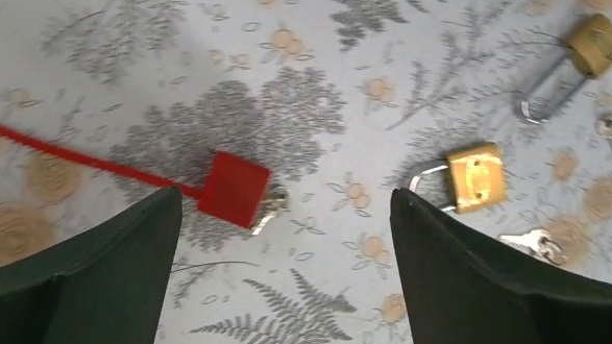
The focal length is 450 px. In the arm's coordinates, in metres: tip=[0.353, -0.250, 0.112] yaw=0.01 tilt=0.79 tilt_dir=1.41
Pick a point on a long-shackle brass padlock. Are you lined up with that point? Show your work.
Long-shackle brass padlock: pixel (595, 43)
Where the gripper would land if lowered straight down: (257, 155)
Gap right in the picture ≈ 0.198 m
Gap up in the picture ≈ 0.066 m
Picture right, in the arm's axes = (cos(yaw), sin(yaw)) = (cos(0.01), sin(0.01)) = (1.000, 0.010)
Picture up, in the arm's axes = (-sin(yaw), cos(yaw)) = (-0.010, 1.000)
Move = gap right * picture right + gap up * picture up = 0.198 * (1.000, 0.010) + 0.066 * (-0.010, 1.000) = (0.197, 0.068) m
New position = tip + move = (0.353, -0.250) + (0.197, 0.068) = (0.550, -0.182) m
Length of the move = sqrt(0.197^2 + 0.068^2) = 0.208 m
Lined up (within 0.02 m)? 0.208 >= 0.02, so no
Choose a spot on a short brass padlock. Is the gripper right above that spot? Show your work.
Short brass padlock: pixel (473, 165)
Where the gripper would land if lowered straight down: (257, 155)
Gap right in the picture ≈ 0.125 m
Gap up in the picture ≈ -0.005 m
Picture right, in the arm's axes = (cos(yaw), sin(yaw)) = (cos(0.01), sin(0.01)) = (1.000, 0.010)
Picture up, in the arm's axes = (-sin(yaw), cos(yaw)) = (-0.010, 1.000)
Move = gap right * picture right + gap up * picture up = 0.125 * (1.000, 0.010) + (-0.005) * (-0.010, 1.000) = (0.125, -0.004) m
New position = tip + move = (0.353, -0.250) + (0.125, -0.004) = (0.478, -0.254) m
Length of the move = sqrt(0.125^2 + (-0.004)^2) = 0.125 m
Lined up (within 0.02 m)? 0.125 >= 0.02, so no
